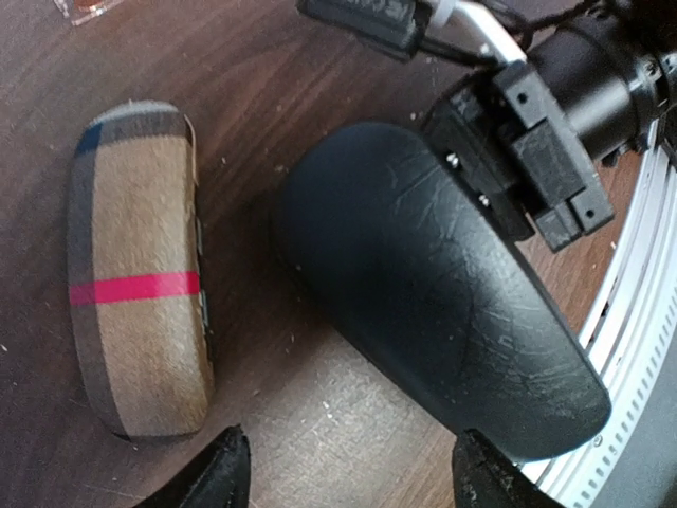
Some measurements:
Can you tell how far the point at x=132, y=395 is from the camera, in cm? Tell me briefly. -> The z-distance from the camera to the point at x=132, y=395 is 12.2 centimeters.
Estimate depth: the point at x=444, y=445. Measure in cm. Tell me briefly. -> Along the camera's viewing axis, the point at x=444, y=445 is 18.6 centimeters out.
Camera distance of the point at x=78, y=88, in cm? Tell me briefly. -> The point at x=78, y=88 is at a depth of 15.5 centimeters.
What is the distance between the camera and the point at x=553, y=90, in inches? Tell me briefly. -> The point at x=553, y=90 is at a depth of 4.1 inches.
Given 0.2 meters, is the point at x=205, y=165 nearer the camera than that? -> yes
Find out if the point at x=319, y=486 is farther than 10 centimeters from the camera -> yes
